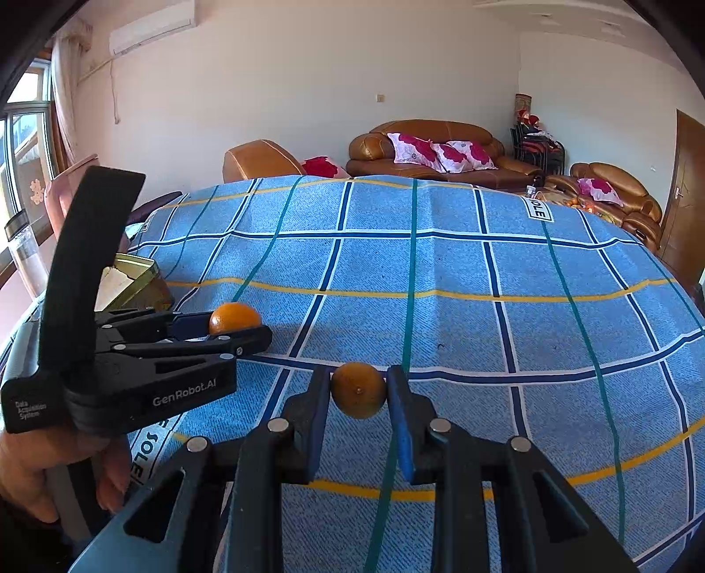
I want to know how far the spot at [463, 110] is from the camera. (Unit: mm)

Its depth is about 2512 mm.

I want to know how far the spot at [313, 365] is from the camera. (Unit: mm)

Depth: 179 mm.

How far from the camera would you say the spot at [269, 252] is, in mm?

Maybe 284 mm.

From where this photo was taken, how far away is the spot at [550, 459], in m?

Close to 0.106 m.

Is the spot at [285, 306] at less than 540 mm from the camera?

Yes.

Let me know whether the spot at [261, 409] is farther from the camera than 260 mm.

No.

